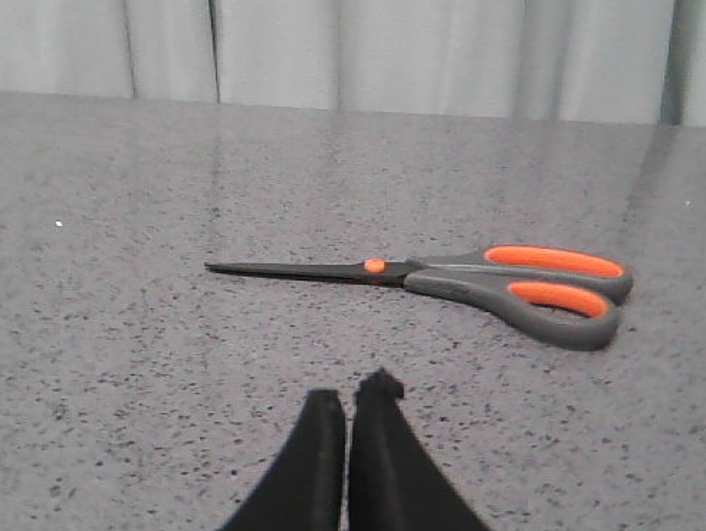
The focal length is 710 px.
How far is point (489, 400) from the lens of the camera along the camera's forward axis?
266 mm

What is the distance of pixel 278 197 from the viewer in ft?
1.42

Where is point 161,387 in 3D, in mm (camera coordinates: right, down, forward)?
(-69, 44, 259)

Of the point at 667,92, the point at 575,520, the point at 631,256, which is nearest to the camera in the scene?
the point at 575,520

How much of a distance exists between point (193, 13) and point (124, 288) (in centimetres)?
34.2

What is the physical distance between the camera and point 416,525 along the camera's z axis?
7.7cm

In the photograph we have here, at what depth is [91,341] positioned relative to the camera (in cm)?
28.3

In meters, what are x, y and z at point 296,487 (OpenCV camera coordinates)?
(-0.007, 0.026, 0.084)

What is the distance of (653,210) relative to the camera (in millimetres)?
454

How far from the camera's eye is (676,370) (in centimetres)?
29.3

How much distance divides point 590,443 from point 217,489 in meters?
0.13

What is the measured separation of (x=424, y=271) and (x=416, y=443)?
0.24 metres

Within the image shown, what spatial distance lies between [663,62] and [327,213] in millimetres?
390

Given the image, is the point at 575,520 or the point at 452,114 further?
the point at 452,114

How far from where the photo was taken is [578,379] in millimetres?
283

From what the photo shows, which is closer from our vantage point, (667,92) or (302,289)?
(302,289)

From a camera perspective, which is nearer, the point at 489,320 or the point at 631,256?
the point at 489,320

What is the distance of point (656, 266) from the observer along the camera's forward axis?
0.38m

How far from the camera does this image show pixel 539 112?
648mm

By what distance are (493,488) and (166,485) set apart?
0.331 ft

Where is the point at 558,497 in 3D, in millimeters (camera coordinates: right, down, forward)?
(64, 72, 225)

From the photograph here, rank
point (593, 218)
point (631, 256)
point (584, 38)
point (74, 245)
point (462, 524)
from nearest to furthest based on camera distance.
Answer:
point (462, 524) → point (74, 245) → point (631, 256) → point (593, 218) → point (584, 38)

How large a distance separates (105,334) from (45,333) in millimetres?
23
